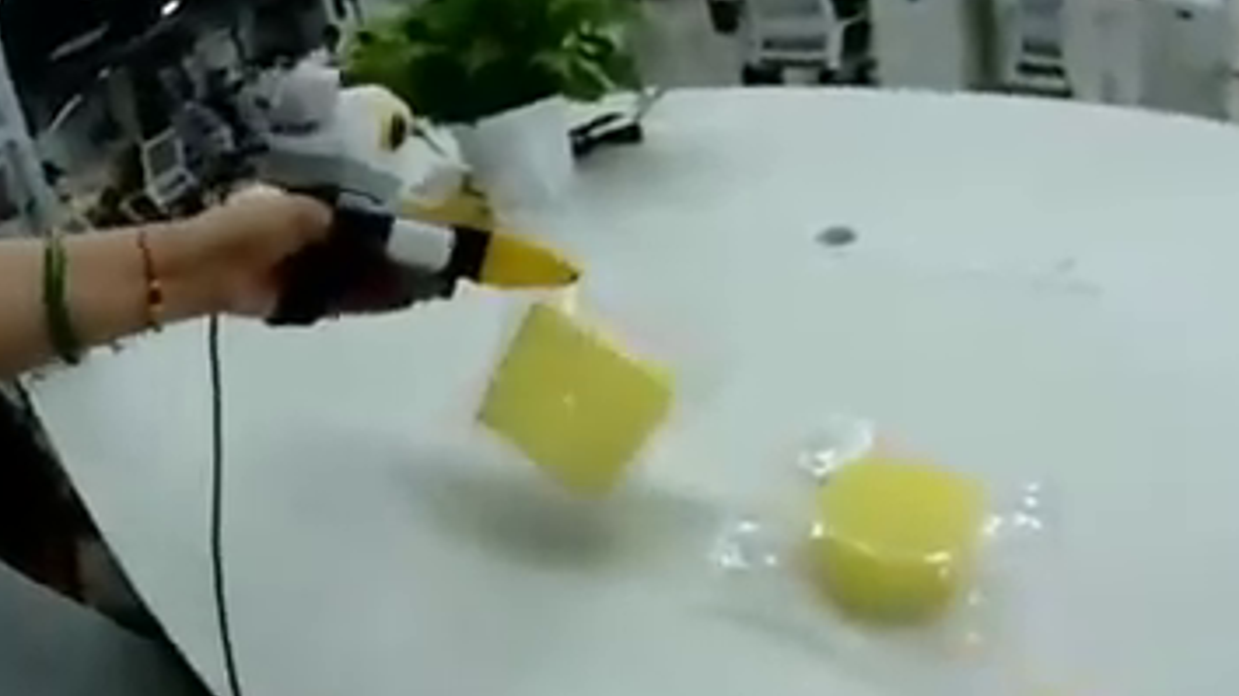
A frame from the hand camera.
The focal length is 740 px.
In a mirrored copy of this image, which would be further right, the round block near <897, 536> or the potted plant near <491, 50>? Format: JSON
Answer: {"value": "the potted plant"}
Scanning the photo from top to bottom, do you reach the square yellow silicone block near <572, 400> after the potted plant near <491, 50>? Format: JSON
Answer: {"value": "yes"}
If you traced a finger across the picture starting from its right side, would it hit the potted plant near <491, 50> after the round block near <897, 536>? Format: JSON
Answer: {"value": "yes"}
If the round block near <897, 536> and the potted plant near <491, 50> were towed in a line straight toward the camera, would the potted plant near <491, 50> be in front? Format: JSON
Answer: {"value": "no"}
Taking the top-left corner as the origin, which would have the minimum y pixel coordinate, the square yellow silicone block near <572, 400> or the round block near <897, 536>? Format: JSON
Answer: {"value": "the square yellow silicone block"}
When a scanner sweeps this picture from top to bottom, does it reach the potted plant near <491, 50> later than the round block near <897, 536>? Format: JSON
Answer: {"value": "no"}
